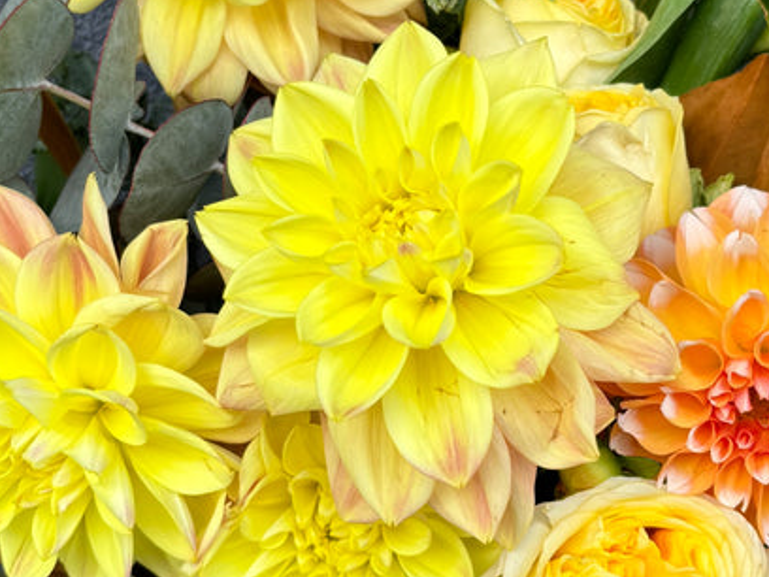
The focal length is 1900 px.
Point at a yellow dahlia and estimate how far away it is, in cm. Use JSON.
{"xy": [432, 278], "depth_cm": 47.0}
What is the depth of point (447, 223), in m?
0.473
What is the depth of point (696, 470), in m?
0.521
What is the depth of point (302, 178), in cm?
47.5
